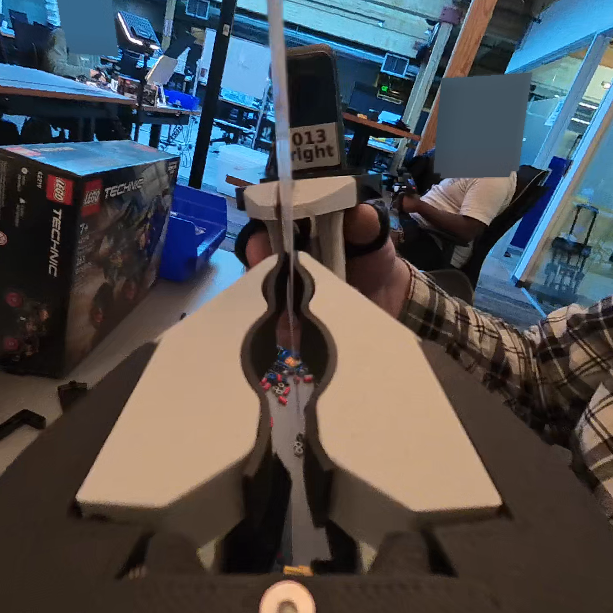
Is the surface at column 331, row 86 more than 50 centimeters from where the picture was taken? Write 1 for yes and 0 for no.
=> 0
what is distance of the surface at column 551, row 498 to the camera
Report lengths in cm.
=> 7 centimeters.
Tell me by how much the surface at column 561, row 229 is farther from the camera than the surface at column 590, row 462. Report lengths in cm.
=> 372 centimeters.
How much distance separates the camera from the surface at column 341, row 367 (cm)?
=> 9 centimeters.
Which is further off, the surface at column 79, row 520 or the surface at column 263, row 509?
=> The surface at column 263, row 509.
Based on this photo, what's the distance between the surface at column 79, row 520 and the surface at column 590, row 462 (cm)?
=> 40 centimeters.
Now find how far the surface at column 341, row 367 is from the surface at column 331, row 86. Report lengths in cm.
=> 26 centimeters.
